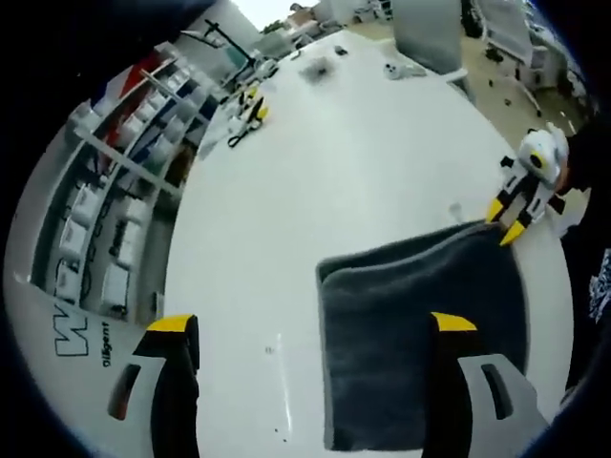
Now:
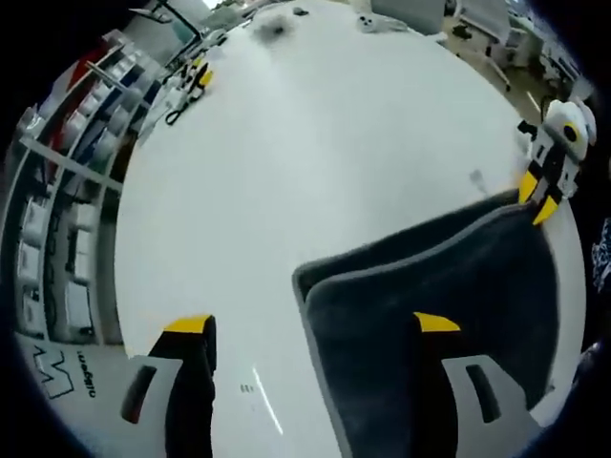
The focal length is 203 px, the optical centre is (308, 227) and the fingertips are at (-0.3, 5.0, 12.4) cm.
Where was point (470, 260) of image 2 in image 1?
[435, 268]
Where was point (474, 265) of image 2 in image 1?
[439, 272]
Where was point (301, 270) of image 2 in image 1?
[322, 263]
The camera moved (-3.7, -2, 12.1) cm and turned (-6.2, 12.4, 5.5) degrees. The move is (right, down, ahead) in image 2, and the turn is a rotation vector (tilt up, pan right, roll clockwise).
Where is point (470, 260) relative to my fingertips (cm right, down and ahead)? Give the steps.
Match in image 1: (435, 268)
Lens distortion: too large to triangulate
Estimated depth ≈ 15.7 cm
Right of the camera ≈ 16.6 cm
Down from the camera ≈ 3.5 cm
Offset = (right, down, depth) − fingertips = (16.6, 3.5, 15.7) − (-0.3, 5.0, 12.4) = (16.9, -1.5, 3.3) cm
Between the fingers? no
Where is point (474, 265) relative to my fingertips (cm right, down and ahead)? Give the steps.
Match in image 1: (439, 272)
Lens distortion: too large to triangulate
Estimated depth ≈ 15.3 cm
Right of the camera ≈ 17.1 cm
Down from the camera ≈ 4.0 cm
Offset = (right, down, depth) − fingertips = (17.1, 4.0, 15.3) − (-0.3, 5.0, 12.4) = (17.4, -1.0, 2.9) cm
Between the fingers? no
